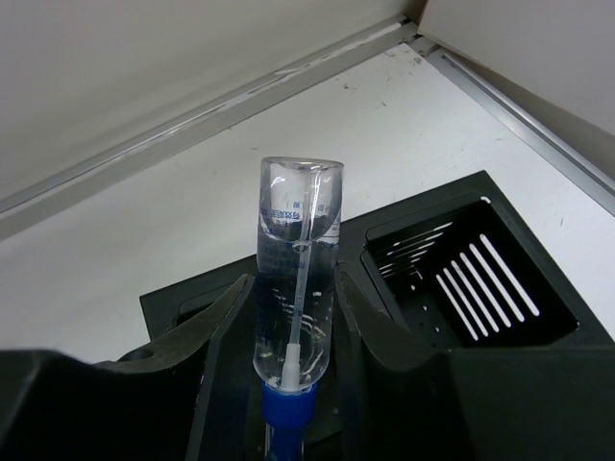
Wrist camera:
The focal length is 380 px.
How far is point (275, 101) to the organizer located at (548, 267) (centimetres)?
30.4 cm
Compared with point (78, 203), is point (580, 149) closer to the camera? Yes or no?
no
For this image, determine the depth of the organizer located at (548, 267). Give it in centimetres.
18.3 cm
